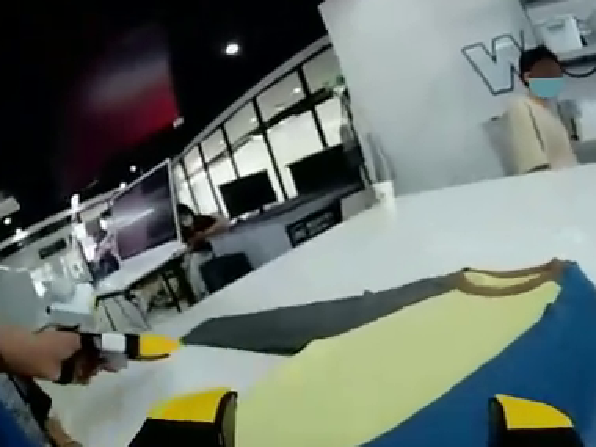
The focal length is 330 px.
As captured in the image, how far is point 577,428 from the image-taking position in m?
0.109

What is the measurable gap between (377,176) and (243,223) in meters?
1.278

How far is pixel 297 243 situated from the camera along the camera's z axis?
8.328 ft

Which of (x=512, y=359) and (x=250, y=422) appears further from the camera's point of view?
(x=250, y=422)

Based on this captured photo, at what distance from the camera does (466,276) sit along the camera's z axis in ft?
1.218

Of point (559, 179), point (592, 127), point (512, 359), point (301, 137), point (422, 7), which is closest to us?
point (512, 359)

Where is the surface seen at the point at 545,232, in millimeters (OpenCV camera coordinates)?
(381, 9, 413)

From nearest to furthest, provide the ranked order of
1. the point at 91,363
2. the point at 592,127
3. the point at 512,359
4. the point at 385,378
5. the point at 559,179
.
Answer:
the point at 512,359 < the point at 385,378 < the point at 91,363 < the point at 559,179 < the point at 592,127

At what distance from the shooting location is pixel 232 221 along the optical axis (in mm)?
3150

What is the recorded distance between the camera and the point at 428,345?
279 millimetres

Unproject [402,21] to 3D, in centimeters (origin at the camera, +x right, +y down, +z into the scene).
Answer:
(83.0, -179.1, 240.9)

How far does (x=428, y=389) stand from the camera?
0.726 feet

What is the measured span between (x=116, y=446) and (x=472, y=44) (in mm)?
2995

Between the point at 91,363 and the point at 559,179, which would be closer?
the point at 91,363

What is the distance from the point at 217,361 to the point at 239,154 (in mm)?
5265

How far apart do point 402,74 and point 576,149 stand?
1.610 metres

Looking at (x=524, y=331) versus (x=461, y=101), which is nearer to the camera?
(x=524, y=331)

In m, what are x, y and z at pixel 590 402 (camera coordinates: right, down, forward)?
(0.172, 0.107, 0.118)

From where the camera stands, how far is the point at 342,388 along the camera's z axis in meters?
0.268

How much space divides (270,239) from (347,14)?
217.8cm

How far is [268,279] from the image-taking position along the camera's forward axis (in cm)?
74.2

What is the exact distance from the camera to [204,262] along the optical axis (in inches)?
120.08

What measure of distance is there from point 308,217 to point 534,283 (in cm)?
232.9
